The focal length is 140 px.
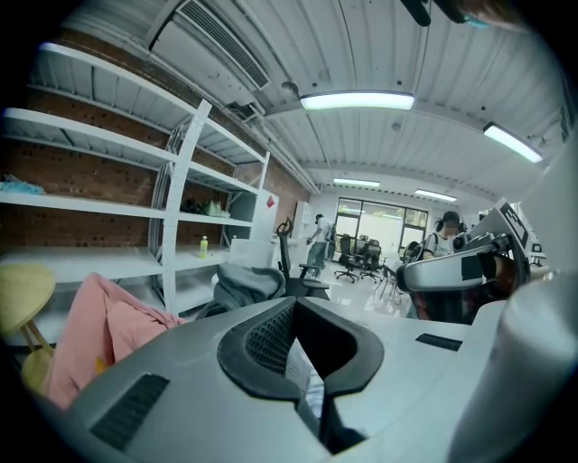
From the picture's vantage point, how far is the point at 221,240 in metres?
1.868

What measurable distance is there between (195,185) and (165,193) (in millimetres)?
370

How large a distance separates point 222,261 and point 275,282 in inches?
48.74

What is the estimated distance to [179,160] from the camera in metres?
0.733

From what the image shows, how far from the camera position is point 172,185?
73.8 cm

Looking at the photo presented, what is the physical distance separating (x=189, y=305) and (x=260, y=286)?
1.254 m

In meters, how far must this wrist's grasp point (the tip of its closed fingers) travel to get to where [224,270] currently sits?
0.186

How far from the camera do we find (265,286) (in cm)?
24.1

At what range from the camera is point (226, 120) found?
1503 mm

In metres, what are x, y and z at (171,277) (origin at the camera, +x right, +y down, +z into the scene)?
(-0.905, 0.349, 0.808)

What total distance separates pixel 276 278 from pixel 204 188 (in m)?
1.748

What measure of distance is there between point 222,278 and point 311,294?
40.87 inches

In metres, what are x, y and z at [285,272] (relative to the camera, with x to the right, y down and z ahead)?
(-0.043, 0.366, 1.169)

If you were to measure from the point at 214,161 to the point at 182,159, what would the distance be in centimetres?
92.8

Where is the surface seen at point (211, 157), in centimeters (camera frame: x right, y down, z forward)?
(-102.3, -95.1, 149.8)

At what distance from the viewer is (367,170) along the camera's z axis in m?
2.751

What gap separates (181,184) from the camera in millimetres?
794

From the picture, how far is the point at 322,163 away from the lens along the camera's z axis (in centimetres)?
314.6

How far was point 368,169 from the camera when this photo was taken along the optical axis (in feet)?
8.971
